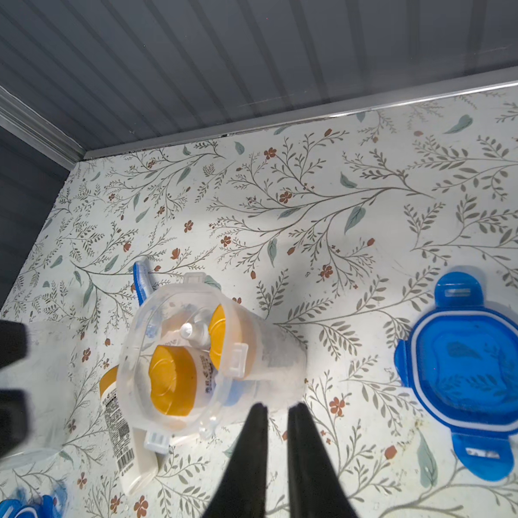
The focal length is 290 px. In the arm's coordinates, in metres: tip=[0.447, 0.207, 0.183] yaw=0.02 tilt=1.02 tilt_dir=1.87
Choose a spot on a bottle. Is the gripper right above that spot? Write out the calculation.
Bottle: pixel (137, 462)
Going straight down, the gripper lands at: (369, 423)
Error right in the picture ≈ -0.215 m
Error up in the picture ≈ -0.033 m
Picture right, in the arm's axes = (cos(yaw), sin(yaw)) = (cos(0.02), sin(0.02)) = (1.000, 0.020)
Picture up, in the arm's axes = (-sin(yaw), cos(yaw)) = (-0.020, 1.000)
Move = error right × picture right + error up × picture up = -0.215 × (1.000, 0.020) + (-0.033) × (-0.020, 1.000) = (-0.214, -0.037) m
Goal = tip + move = (0.447, 0.207) + (-0.214, -0.037) = (0.233, 0.170) m
Distance to move = √((-0.214)² + (-0.037)²) = 0.217 m
Lined up (within 0.02 m)? 0.217 ≥ 0.02, so no
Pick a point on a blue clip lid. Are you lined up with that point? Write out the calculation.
Blue clip lid: pixel (480, 376)
Going straight down, the gripper lands at: (369, 423)
Error right in the picture ≈ 0.085 m
Error up in the picture ≈ 0.029 m
Picture right, in the arm's axes = (cos(yaw), sin(yaw)) = (cos(0.02), sin(0.02)) = (1.000, 0.020)
Picture up, in the arm's axes = (-sin(yaw), cos(yaw)) = (-0.020, 1.000)
Move = error right × picture right + error up × picture up = 0.085 × (1.000, 0.020) + 0.029 × (-0.020, 1.000) = (0.084, 0.031) m
Goal = tip + move = (0.447, 0.207) + (0.084, 0.031) = (0.531, 0.238) m
Distance to move = √(0.084² + 0.031²) = 0.090 m
Lined up (within 0.02 m)? 0.090 ≥ 0.02, so no
